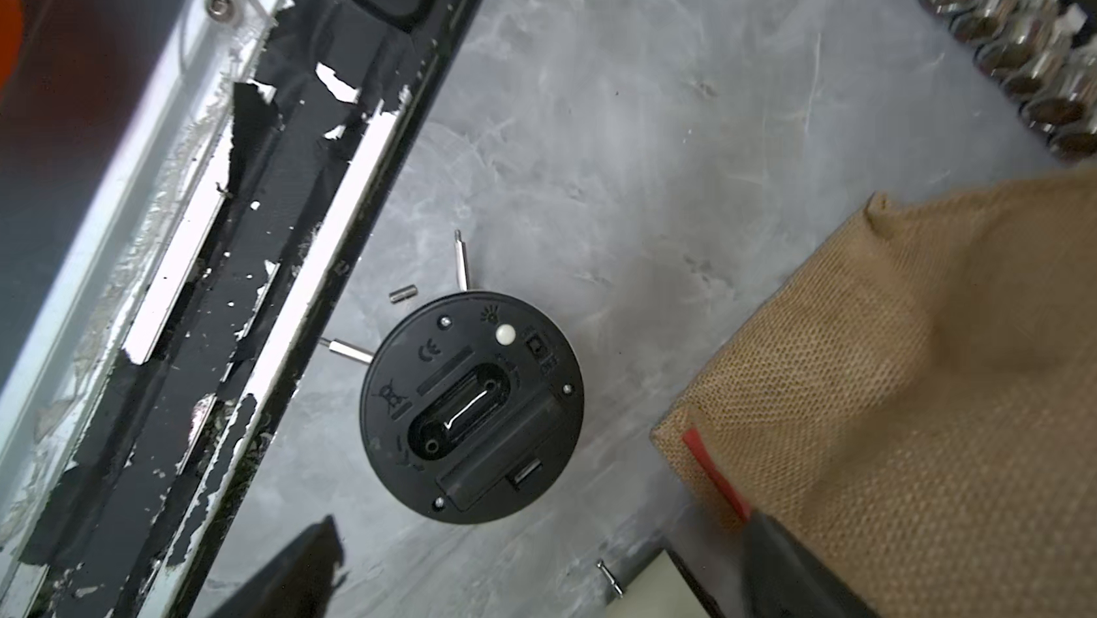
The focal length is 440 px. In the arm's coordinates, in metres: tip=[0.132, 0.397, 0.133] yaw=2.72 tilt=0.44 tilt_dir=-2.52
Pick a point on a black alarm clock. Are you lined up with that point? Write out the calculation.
Black alarm clock: at (473, 407)
Where the gripper would land: (484, 417)
Gap right in the picture ≈ -0.005 m
Gap up in the picture ≈ 0.003 m
Picture right, in the arm's axes = (cos(yaw), sin(yaw)) = (cos(2.72), sin(2.72)) = (-0.912, 0.409)
Picture up, in the arm's axes = (-sin(yaw), cos(yaw)) = (-0.409, -0.912)
Move = gap right × picture right + gap up × picture up = -0.005 × (-0.912, 0.409) + 0.003 × (-0.409, -0.912) = (0.003, -0.005) m
Goal = tip + move = (0.132, 0.397) + (0.003, -0.005) = (0.135, 0.392) m
Distance to move = √(0.003² + (-0.005)²) = 0.006 m
Lined up (within 0.02 m)? 0.006 < 0.02, so yes
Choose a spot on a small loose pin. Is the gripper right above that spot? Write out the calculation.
Small loose pin: at (405, 292)
Where the gripper would land: (484, 417)
Gap right in the picture ≈ -0.031 m
Gap up in the picture ≈ 0.042 m
Picture right, in the arm's axes = (cos(yaw), sin(yaw)) = (cos(2.72), sin(2.72)) = (-0.912, 0.409)
Picture up, in the arm's axes = (-sin(yaw), cos(yaw)) = (-0.409, -0.912)
Move = gap right × picture right + gap up × picture up = -0.031 × (-0.912, 0.409) + 0.042 × (-0.409, -0.912) = (0.011, -0.051) m
Goal = tip + move = (0.132, 0.397) + (0.011, -0.051) = (0.143, 0.346) m
Distance to move = √(0.011² + (-0.051)²) = 0.052 m
Lined up (within 0.02 m)? 0.052 ≥ 0.02, so no
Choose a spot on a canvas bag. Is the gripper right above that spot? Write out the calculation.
Canvas bag: at (922, 383)
Where the gripper would land: (484, 417)
Gap right in the picture ≈ 0.166 m
Gap up in the picture ≈ 0.013 m
Picture right, in the arm's axes = (cos(yaw), sin(yaw)) = (cos(2.72), sin(2.72)) = (-0.912, 0.409)
Picture up, in the arm's axes = (-sin(yaw), cos(yaw)) = (-0.409, -0.912)
Move = gap right × picture right + gap up × picture up = 0.166 × (-0.912, 0.409) + 0.013 × (-0.409, -0.912) = (-0.157, 0.056) m
Goal = tip + move = (0.132, 0.397) + (-0.157, 0.056) = (-0.025, 0.453) m
Distance to move = √((-0.157)² + 0.056²) = 0.167 m
Lined up (within 0.02 m)? 0.167 ≥ 0.02, so no
